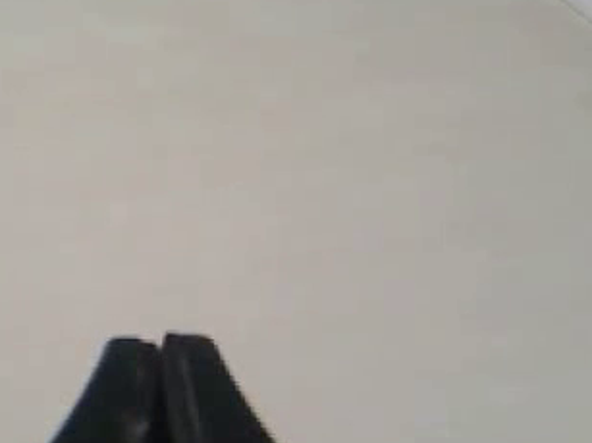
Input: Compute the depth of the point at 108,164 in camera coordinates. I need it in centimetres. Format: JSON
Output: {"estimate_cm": 45.0}
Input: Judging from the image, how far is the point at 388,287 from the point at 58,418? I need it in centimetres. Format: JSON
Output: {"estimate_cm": 14.3}
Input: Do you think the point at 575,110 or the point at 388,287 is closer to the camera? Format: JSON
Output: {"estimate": "point at 388,287"}
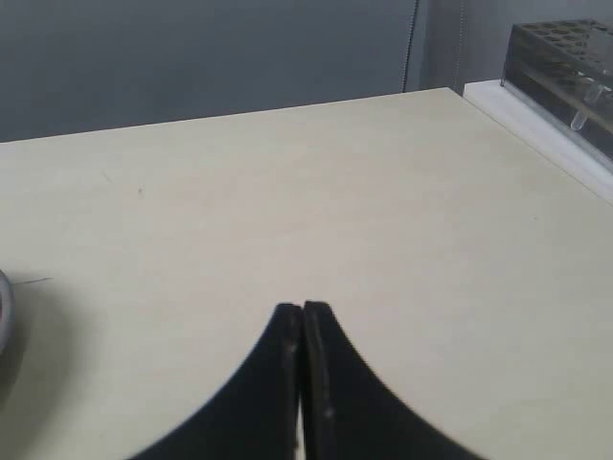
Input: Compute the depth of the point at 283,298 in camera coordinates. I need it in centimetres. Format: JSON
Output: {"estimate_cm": 36.9}
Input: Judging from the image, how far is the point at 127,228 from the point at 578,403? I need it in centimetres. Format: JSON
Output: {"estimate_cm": 38.6}
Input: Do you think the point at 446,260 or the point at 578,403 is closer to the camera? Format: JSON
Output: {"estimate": "point at 578,403"}
